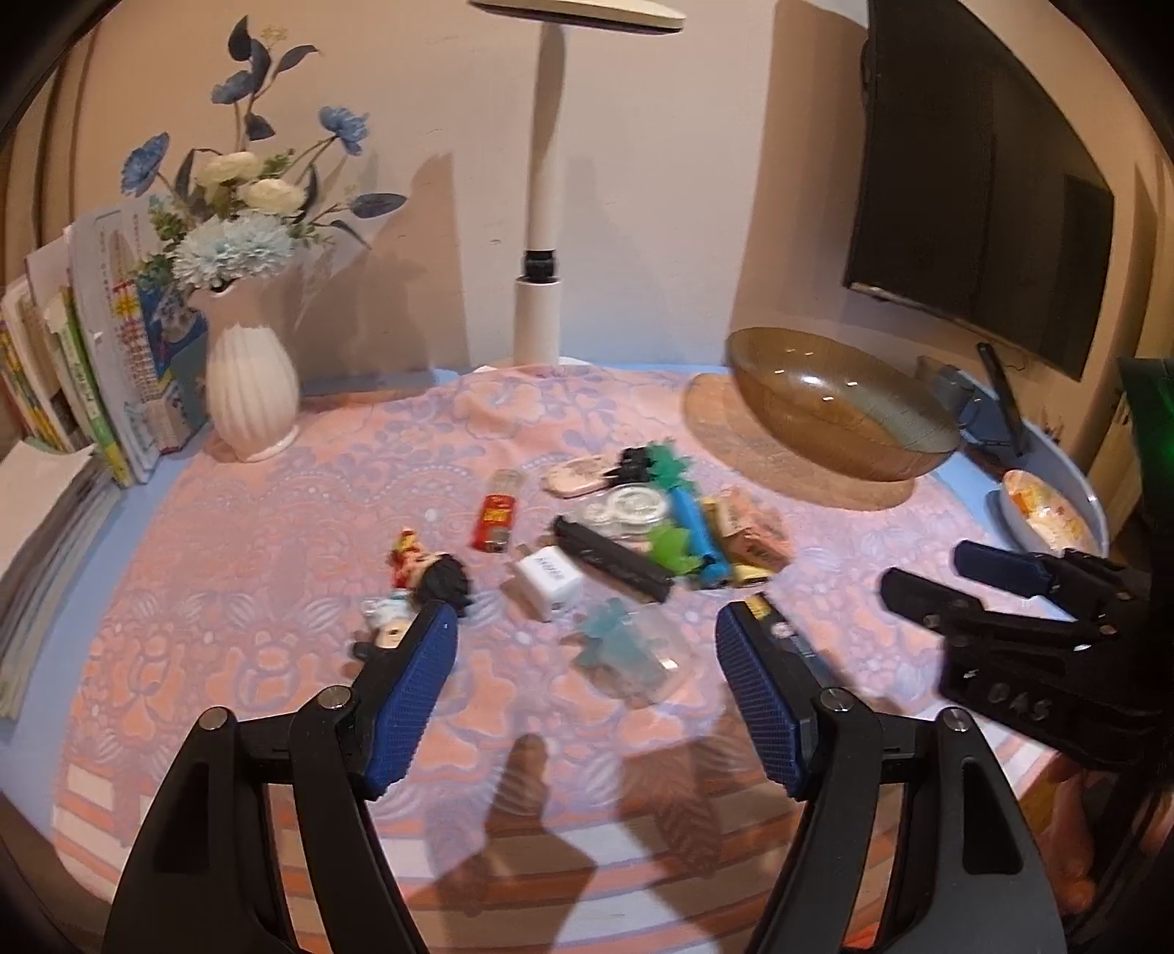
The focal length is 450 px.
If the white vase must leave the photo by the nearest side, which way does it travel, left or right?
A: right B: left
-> B: left
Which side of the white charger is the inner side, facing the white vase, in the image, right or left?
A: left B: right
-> A: left
